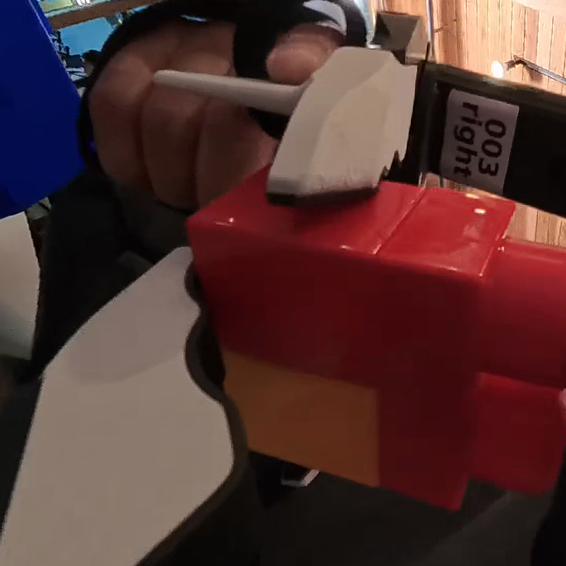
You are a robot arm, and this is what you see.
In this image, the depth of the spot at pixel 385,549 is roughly 14.2 inches.
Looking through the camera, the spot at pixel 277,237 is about 4.2 inches away.
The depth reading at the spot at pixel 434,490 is 4.7 inches.
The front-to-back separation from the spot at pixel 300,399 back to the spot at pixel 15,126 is 7.7 inches.
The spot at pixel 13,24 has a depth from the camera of 11.6 inches.
